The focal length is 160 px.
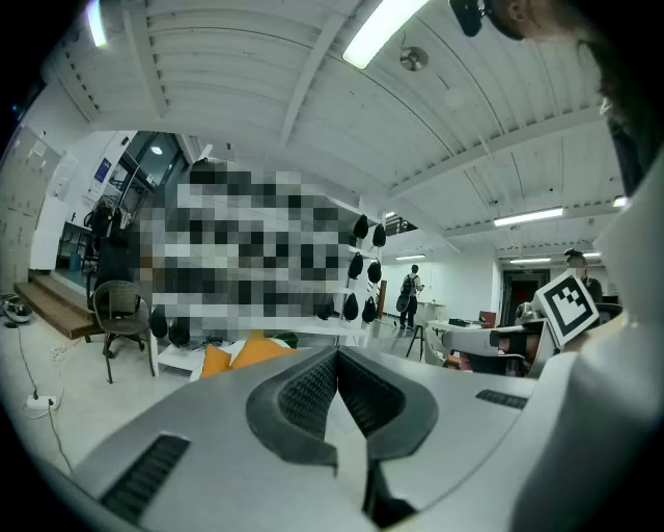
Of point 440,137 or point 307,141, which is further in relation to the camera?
point 307,141

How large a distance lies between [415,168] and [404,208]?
0.883m

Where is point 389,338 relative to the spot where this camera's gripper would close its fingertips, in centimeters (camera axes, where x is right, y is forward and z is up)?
(99.3, 248.4, -120.1)

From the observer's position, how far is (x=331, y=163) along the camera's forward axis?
2.191 meters

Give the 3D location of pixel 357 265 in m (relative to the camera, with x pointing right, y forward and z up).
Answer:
(0.227, 1.493, 0.028)

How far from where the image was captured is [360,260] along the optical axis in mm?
1499

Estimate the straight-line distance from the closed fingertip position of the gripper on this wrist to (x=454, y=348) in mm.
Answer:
152

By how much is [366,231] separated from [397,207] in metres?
1.614

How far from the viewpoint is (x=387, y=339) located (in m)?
2.566

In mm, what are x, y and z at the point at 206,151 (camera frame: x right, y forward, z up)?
(-1108, 953, 1026)

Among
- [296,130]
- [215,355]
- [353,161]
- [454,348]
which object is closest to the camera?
[454,348]

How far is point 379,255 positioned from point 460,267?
3.807 meters

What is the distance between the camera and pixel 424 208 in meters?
2.818

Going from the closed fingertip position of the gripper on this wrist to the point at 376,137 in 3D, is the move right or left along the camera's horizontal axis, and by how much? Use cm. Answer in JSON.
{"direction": "right", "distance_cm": 53.6}

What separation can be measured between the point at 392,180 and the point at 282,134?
1821mm

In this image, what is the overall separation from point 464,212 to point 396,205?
1.476 m

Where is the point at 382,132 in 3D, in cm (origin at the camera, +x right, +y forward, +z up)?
(60.3, 154.3, 169.1)

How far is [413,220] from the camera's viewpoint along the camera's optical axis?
2.994m

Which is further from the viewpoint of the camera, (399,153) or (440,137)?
(399,153)

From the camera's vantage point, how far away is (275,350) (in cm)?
105.0

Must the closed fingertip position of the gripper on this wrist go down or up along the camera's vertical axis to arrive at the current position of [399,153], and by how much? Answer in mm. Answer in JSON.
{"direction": "up", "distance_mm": 1646}

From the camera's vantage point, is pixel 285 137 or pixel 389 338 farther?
pixel 389 338

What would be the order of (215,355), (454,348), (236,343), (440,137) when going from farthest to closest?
(440,137), (236,343), (215,355), (454,348)

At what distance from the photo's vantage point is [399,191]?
7.780 ft

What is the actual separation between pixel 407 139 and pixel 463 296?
13.732 feet

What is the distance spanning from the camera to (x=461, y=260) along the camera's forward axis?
3837 mm

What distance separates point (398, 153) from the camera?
1798 millimetres
